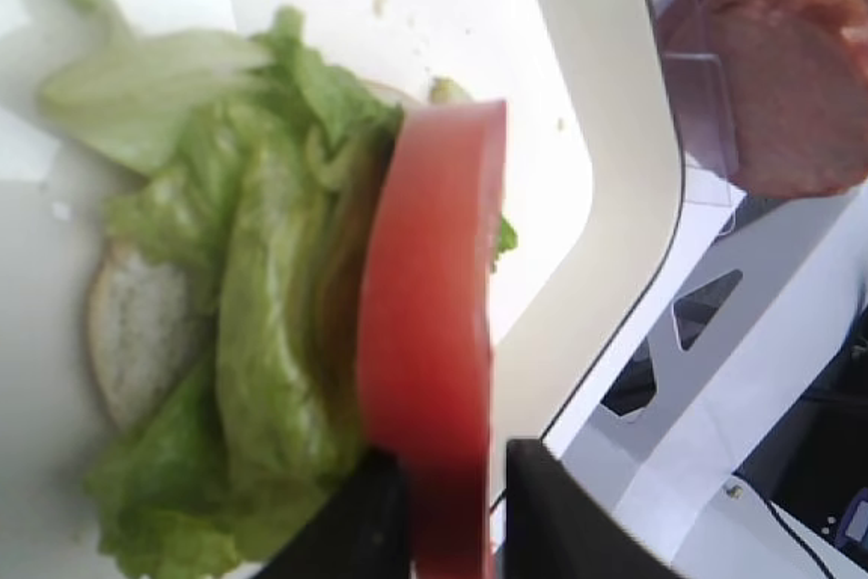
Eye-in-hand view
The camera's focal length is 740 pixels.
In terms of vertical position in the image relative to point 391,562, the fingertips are further up.
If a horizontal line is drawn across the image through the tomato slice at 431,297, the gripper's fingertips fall below it.
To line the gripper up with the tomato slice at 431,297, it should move 0.4 cm left and 3.8 cm up.
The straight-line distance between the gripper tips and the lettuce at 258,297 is 4.6 cm.
